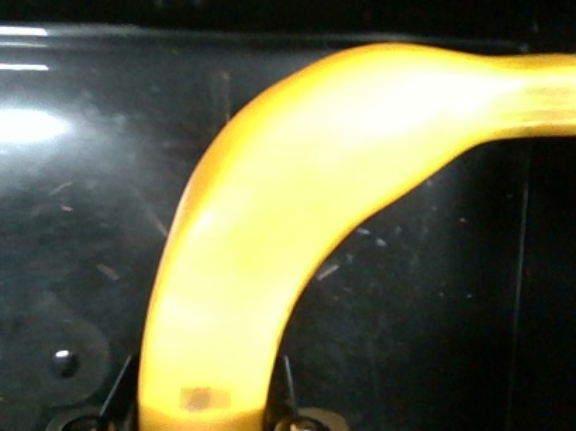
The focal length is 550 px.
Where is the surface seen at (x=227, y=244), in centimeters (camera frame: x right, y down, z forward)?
(-1.3, 0.6, 11.6)

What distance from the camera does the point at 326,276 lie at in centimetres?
17.9

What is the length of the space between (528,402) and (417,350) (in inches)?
1.46

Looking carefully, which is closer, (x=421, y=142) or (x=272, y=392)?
(x=421, y=142)

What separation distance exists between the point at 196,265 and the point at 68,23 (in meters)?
0.096

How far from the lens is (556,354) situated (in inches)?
6.65

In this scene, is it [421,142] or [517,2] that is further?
[517,2]

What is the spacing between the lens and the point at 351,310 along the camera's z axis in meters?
0.181

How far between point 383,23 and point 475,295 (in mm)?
91

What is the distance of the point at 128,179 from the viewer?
170mm

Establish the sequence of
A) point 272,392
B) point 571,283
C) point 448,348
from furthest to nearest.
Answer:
point 448,348
point 571,283
point 272,392

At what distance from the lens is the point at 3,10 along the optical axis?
0.151 metres

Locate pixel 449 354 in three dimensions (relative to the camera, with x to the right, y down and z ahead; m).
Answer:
(0.053, 0.045, 0.185)

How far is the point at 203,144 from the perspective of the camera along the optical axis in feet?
0.560

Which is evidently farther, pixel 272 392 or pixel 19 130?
pixel 19 130

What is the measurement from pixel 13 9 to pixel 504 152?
15.6 cm

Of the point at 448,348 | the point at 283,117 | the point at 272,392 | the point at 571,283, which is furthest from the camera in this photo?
the point at 448,348

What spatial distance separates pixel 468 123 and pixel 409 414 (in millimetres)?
110

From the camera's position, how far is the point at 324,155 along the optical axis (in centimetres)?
11.5

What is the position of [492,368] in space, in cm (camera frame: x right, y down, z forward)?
(6.7, 5.0, 18.7)

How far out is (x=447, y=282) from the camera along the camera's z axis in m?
0.182

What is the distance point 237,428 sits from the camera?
11.9 cm
